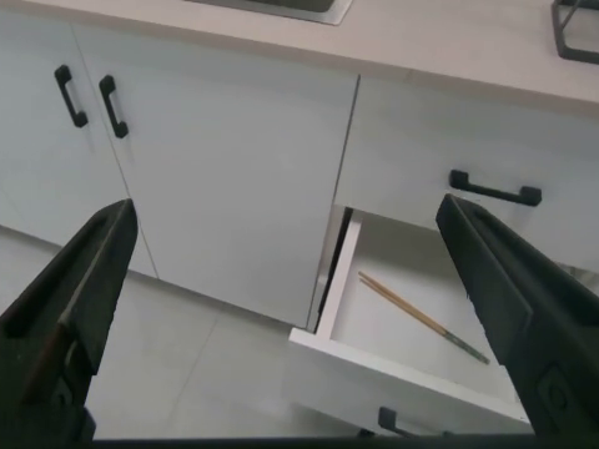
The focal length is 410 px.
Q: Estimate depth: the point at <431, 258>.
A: Approximately 0.811 m.
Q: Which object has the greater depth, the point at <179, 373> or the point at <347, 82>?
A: The point at <179, 373>.
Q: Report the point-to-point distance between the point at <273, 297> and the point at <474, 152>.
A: Approximately 0.518 m.
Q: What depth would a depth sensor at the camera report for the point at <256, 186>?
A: Approximately 0.660 m.
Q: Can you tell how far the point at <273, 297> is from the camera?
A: Approximately 0.891 m.
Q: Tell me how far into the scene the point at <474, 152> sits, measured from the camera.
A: Approximately 0.516 m.
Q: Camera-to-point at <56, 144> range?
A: Approximately 0.725 m.
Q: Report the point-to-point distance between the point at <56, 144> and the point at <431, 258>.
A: Approximately 0.729 m.
